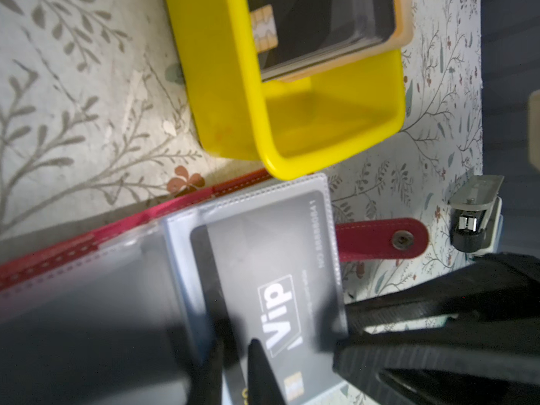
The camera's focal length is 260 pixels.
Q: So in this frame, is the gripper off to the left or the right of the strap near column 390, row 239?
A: Left
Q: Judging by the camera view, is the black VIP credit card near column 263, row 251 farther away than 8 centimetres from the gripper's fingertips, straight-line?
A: No
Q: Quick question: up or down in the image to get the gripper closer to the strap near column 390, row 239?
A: Up
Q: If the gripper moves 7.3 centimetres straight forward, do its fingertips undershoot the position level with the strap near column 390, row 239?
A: No
